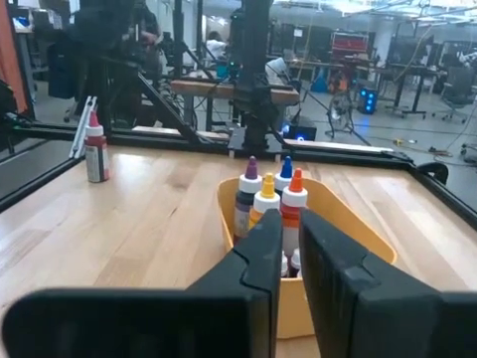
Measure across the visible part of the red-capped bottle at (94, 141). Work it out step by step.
True span ≈ 12.0 cm
Endpoints: (91, 111), (99, 182)
Span in pixels = sqrt((99 - 91)^2 + (182 - 111)^2) = 71 px
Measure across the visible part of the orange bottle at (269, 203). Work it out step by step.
True span ≈ 2.7 cm
Endpoints: (253, 199), (278, 206)
Span in pixels = sqrt((278 - 253)^2 + (206 - 199)^2) = 26 px
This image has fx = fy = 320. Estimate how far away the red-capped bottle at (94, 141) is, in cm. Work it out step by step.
Distance = focal length * true span / span in pixels = 320 * 12.0 / 71 = 54.1 cm
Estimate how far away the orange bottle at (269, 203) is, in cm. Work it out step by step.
Distance = focal length * true span / span in pixels = 320 * 2.7 / 26 = 33.2 cm
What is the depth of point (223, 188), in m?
0.415
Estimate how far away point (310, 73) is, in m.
4.206
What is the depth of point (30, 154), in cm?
303.1
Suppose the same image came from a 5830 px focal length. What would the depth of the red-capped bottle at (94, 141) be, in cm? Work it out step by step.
Distance = focal length * true span / span in pixels = 5830 * 12.0 / 71 = 985.4 cm
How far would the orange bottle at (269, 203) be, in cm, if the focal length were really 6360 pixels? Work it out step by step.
Distance = focal length * true span / span in pixels = 6360 * 2.7 / 26 = 660.5 cm
